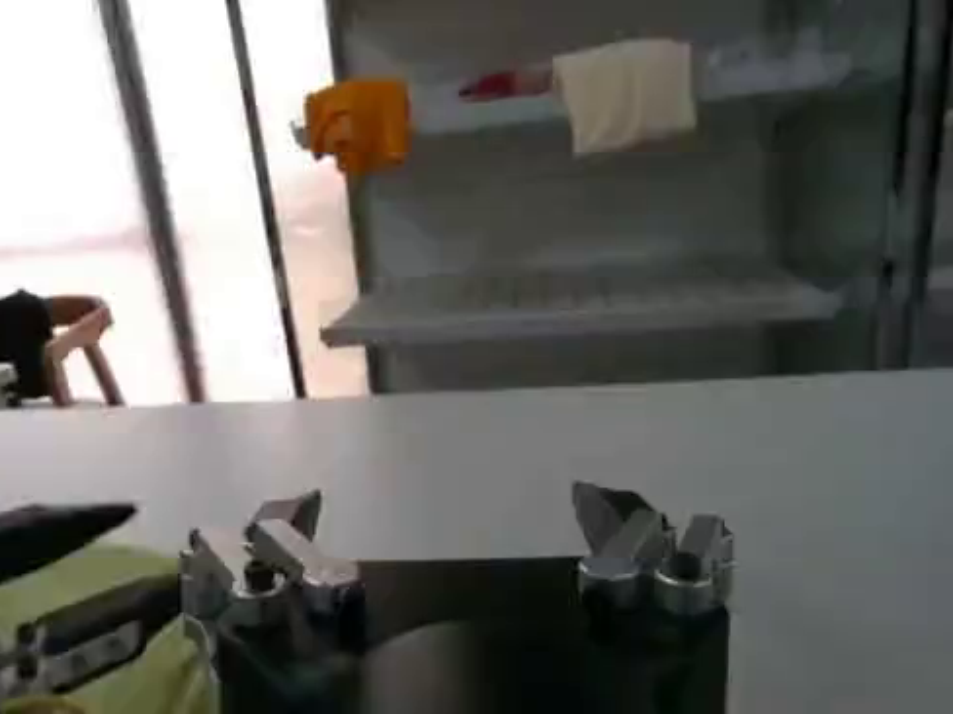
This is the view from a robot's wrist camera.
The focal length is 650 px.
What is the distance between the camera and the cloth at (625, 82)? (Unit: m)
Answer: 1.011
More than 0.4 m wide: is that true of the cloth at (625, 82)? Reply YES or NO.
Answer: NO.
